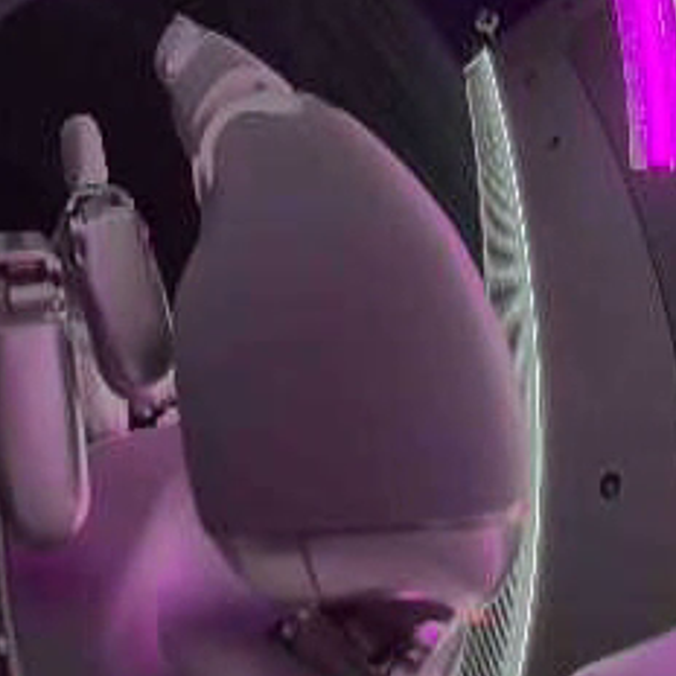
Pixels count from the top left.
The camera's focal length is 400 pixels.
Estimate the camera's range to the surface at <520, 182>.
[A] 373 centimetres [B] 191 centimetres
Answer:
B
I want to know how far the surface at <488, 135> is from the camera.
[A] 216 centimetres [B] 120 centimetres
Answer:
A
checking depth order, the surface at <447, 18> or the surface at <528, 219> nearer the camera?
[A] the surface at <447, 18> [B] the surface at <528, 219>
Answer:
B
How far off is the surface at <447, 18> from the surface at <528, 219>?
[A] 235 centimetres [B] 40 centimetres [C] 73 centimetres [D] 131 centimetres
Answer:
D
